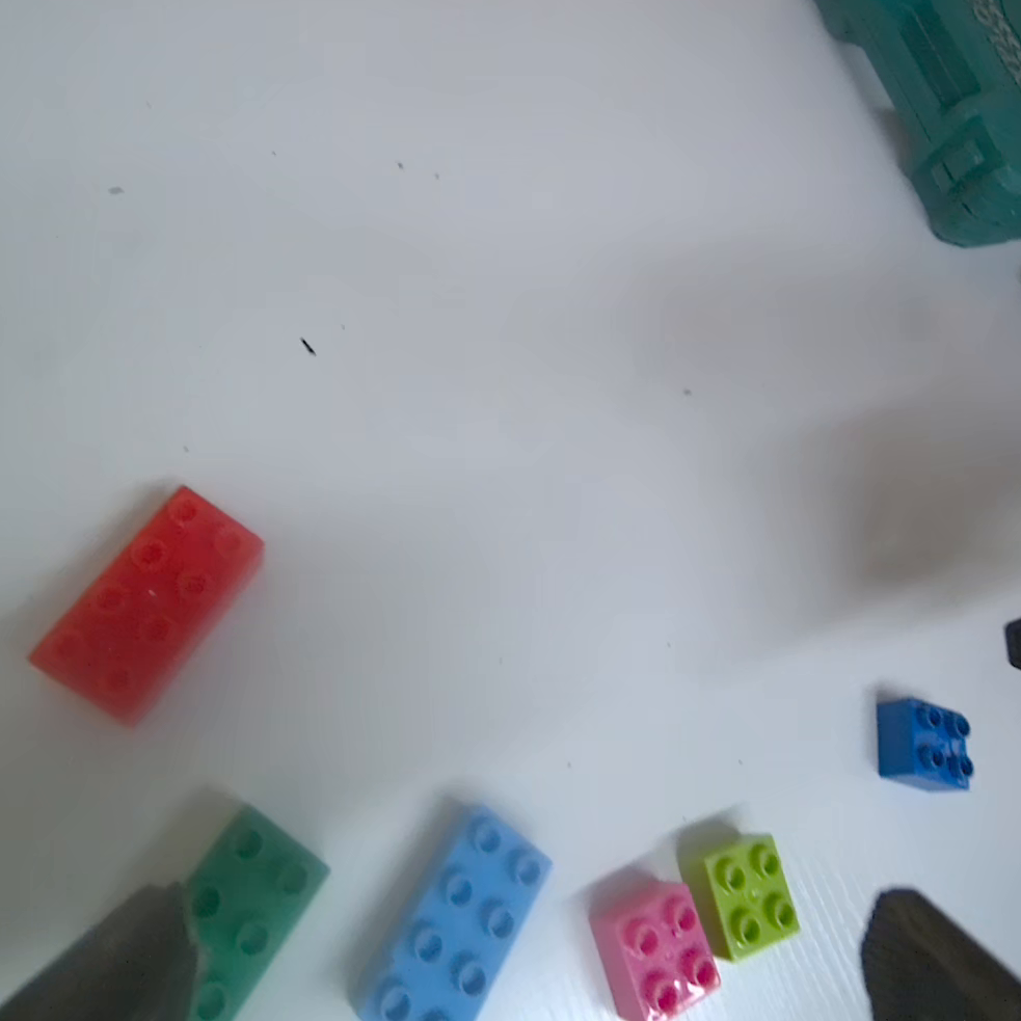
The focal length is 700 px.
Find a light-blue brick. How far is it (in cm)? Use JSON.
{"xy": [452, 946], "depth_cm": 20.7}
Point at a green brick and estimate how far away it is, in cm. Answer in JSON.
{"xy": [247, 913], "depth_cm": 18.9}
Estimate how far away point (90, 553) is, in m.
0.222
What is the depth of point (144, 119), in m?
0.280
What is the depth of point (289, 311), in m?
0.275
